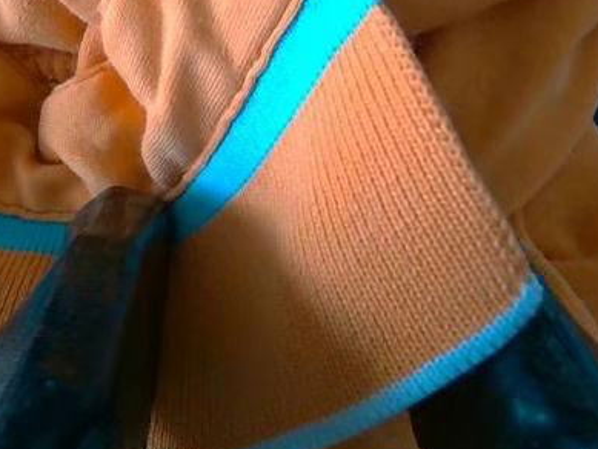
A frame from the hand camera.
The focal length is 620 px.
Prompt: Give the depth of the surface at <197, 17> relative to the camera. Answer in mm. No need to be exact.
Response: Depth: 79mm.

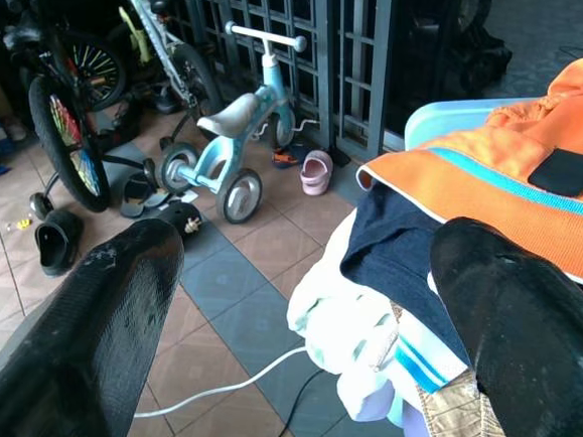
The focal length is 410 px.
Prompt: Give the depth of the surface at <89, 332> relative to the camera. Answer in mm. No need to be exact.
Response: Depth: 60mm.

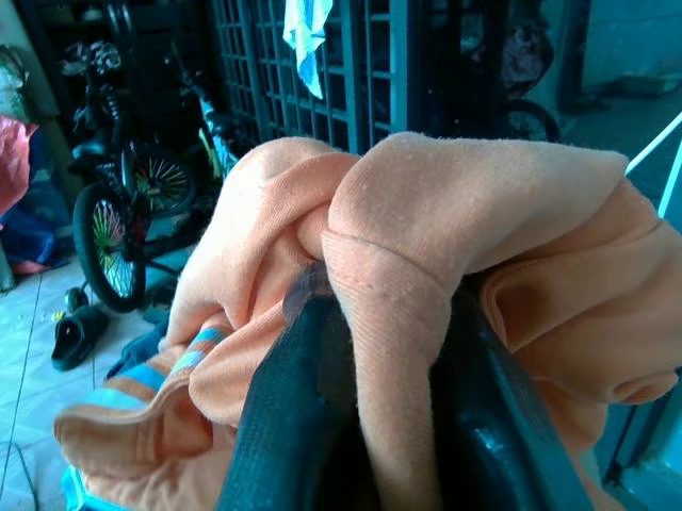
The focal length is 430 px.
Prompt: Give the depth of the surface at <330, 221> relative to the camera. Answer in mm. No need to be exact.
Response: Depth: 66mm.

